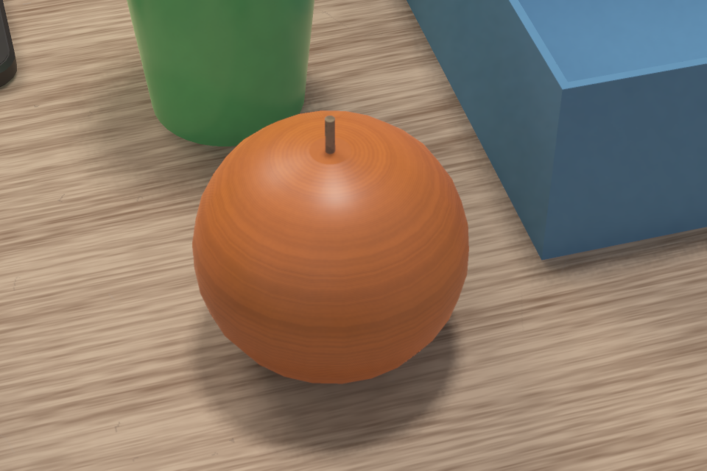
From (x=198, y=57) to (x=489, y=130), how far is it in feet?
0.297

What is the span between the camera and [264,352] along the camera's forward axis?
1.287 feet

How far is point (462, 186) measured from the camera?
1.560 feet

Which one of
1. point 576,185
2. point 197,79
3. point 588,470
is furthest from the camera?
point 197,79

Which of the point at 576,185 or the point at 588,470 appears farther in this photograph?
the point at 576,185

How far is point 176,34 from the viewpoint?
456mm

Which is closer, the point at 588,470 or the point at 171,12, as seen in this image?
the point at 588,470

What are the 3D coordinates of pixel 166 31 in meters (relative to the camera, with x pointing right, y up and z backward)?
(-0.054, 0.059, -0.457)

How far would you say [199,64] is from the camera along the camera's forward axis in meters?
0.462

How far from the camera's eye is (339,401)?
0.415 m

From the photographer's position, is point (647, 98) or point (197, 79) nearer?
point (647, 98)

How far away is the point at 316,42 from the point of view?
52.7 cm

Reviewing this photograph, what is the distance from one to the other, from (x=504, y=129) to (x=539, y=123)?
32mm

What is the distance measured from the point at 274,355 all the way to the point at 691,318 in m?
0.122

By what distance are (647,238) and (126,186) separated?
0.156m

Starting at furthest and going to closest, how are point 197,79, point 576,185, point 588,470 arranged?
point 197,79 → point 576,185 → point 588,470

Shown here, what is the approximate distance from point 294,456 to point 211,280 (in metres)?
0.051

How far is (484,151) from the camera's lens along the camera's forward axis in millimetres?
487

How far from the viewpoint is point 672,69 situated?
0.415 m

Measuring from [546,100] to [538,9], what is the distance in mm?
119

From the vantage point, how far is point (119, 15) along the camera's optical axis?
0.537 meters

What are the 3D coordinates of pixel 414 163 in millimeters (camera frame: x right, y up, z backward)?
(15, 18, -391)

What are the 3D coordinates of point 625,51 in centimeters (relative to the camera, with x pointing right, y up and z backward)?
(8.9, 6.0, -51.8)
